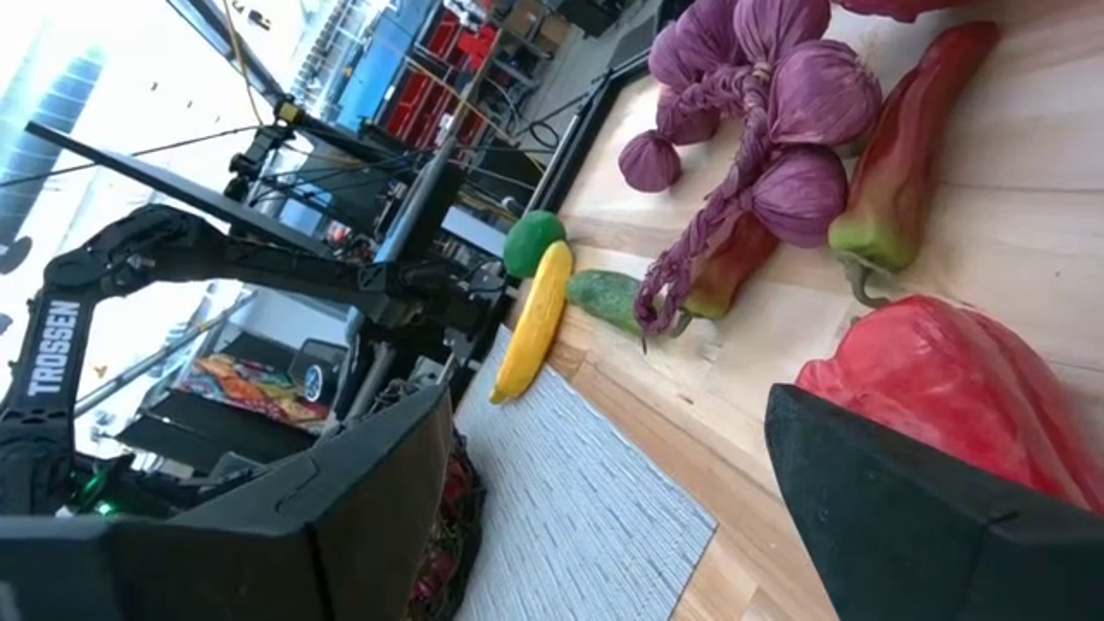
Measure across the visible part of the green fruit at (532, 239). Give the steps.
True size ≈ 8.0 cm
Endpoints: (507, 269), (554, 216)
Size in the image = √((554 − 507)² + (269 − 216)²) = 71 px
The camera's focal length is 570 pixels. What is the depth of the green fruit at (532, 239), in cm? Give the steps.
Distance from the camera = focal length × true size ÷ size in the image = 570 × 8.0 ÷ 71 = 64.2 cm
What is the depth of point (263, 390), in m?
3.081
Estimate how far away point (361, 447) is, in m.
0.077
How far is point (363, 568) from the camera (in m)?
0.072
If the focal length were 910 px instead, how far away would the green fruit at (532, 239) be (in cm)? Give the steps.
Distance from the camera = focal length × true size ÷ size in the image = 910 × 8.0 ÷ 71 = 102.5 cm
